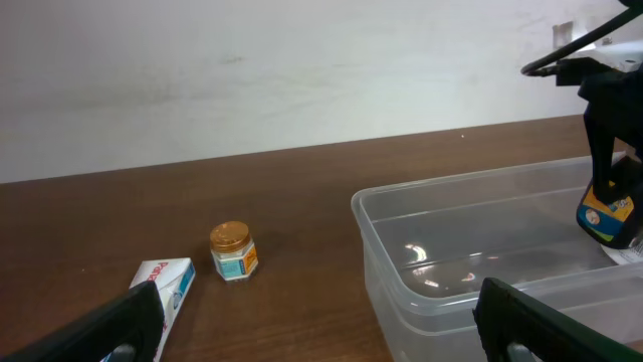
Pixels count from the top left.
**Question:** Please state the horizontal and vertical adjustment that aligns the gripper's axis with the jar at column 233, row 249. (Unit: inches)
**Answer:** left 3.4 inches / down 5.0 inches

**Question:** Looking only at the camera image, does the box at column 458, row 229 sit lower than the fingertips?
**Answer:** no

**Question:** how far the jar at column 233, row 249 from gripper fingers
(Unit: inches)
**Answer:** 9.5 inches

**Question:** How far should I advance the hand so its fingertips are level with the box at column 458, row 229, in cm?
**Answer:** 19.8 centimeters

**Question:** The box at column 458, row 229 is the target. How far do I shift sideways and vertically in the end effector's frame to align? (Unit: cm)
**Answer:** right 13.5 centimeters / down 11.2 centimeters

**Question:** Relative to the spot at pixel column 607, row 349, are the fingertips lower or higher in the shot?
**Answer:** higher

